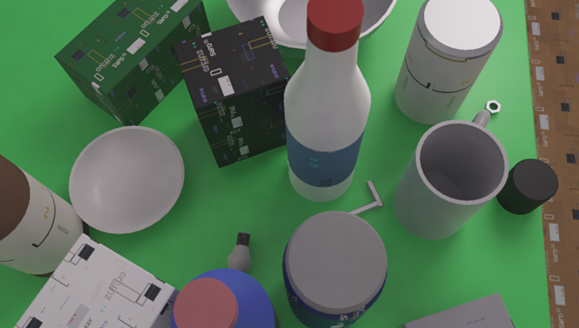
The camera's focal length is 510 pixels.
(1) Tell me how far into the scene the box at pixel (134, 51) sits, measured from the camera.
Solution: 44.9cm
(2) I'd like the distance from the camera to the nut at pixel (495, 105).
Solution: 49.7cm
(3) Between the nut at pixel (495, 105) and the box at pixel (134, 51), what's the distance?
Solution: 34.4cm
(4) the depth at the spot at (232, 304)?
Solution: 24.9cm
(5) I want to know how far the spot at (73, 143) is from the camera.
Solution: 49.6cm
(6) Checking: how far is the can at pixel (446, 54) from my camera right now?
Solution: 38.7cm
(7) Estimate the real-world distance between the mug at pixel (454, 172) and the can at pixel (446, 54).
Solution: 11.7cm
